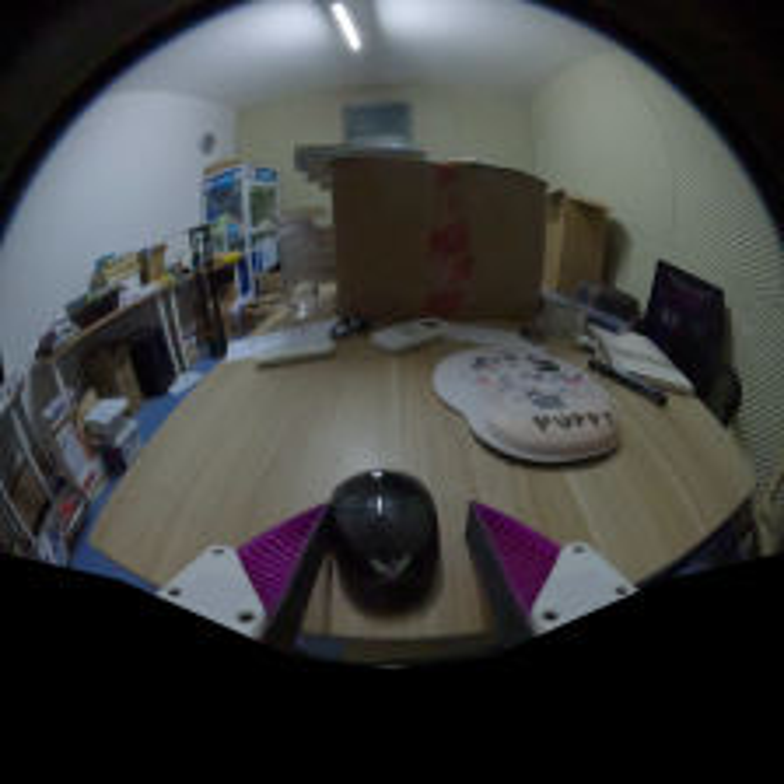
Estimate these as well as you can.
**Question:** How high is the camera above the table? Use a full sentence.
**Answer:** The camera is 18.0cm above the table.

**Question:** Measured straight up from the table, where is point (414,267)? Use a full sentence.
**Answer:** Point (414,267) is 10.4cm above the table.

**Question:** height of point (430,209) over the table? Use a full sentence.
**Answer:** Measured up from the table, point (430,209) is at 21.3cm.

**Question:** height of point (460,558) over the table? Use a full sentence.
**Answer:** Point (460,558) is 0.0cm above the table.

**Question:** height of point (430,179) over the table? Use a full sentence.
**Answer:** Point (430,179) is 27.2cm above the table.

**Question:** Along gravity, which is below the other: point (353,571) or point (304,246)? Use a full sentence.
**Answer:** The one that's lower is point (353,571).

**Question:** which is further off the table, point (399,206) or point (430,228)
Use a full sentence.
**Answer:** Of point (399,206) and point (430,228), point (399,206) is higher.

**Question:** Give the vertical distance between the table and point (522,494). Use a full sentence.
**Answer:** Measured up from the table, point (522,494) is at 0.0cm.

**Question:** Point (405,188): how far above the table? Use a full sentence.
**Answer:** Point (405,188) is 25.2cm above the table.

